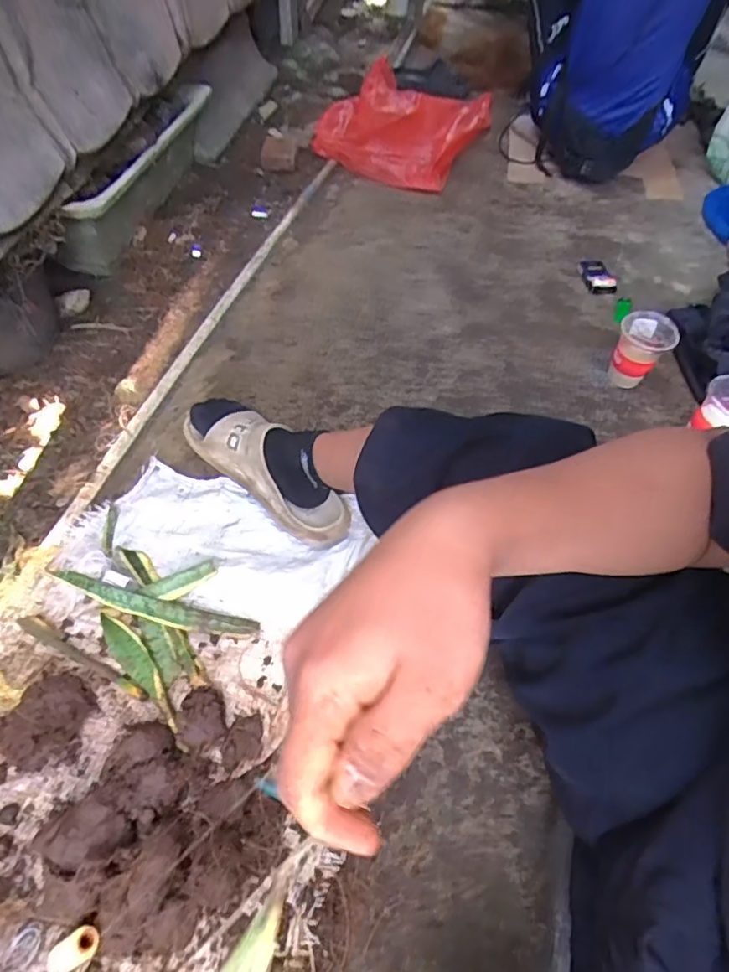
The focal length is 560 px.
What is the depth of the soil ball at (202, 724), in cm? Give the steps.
Opposite edges: (200, 688), (200, 752)
Actual span: about 7.2 cm
Span in pixels = 752 - 688 = 64 px
Depth = focal length * actual span / span in pixels = 560 * 7.2 / 64 = 63.0 cm
